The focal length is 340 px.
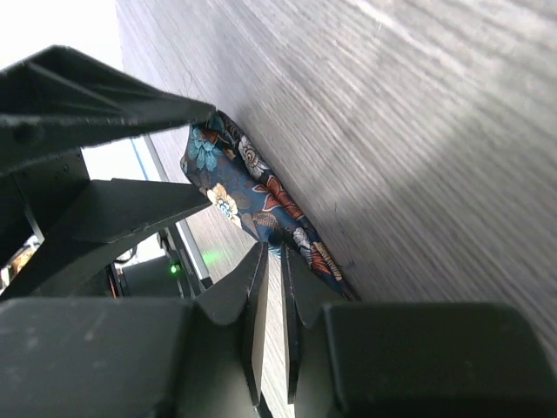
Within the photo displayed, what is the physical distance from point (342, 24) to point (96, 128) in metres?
0.10

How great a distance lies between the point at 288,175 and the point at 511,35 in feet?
0.31

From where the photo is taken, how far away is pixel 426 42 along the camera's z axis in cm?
7.6

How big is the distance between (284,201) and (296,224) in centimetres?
1.3

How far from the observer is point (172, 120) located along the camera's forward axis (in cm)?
15.5

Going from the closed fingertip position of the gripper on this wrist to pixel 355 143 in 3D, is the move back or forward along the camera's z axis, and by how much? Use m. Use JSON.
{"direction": "back", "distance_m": 0.044}

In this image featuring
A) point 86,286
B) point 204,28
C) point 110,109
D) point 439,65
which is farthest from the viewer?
point 86,286

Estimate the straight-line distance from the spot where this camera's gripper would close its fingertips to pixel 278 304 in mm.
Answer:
53

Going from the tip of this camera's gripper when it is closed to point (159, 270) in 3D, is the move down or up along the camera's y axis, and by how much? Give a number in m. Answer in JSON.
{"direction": "down", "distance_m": 0.049}

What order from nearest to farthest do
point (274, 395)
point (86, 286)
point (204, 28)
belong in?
1. point (204, 28)
2. point (274, 395)
3. point (86, 286)

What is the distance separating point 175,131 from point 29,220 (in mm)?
152

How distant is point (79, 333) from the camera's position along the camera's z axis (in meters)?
0.03

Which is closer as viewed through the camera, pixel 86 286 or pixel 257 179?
pixel 257 179

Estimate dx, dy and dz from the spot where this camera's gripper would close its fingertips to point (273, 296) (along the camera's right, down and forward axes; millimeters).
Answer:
(-1, 32, 45)

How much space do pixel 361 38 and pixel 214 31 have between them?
0.360ft

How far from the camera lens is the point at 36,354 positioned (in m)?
0.03

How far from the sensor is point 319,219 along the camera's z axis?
133mm

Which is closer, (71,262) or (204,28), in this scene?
(71,262)

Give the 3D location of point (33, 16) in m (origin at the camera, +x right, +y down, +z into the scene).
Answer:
(-0.287, -0.223, 0.393)

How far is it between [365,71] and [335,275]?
70 millimetres

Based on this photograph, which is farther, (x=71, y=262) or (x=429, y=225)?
(x=71, y=262)

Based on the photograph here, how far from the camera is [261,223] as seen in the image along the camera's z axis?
0.483 feet

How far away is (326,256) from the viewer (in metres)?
0.13

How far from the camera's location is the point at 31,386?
0.03m

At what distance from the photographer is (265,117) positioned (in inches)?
5.94

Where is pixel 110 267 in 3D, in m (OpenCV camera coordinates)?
(-0.171, 0.060, 0.342)

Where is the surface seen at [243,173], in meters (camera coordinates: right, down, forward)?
(-0.017, -0.016, 0.155)
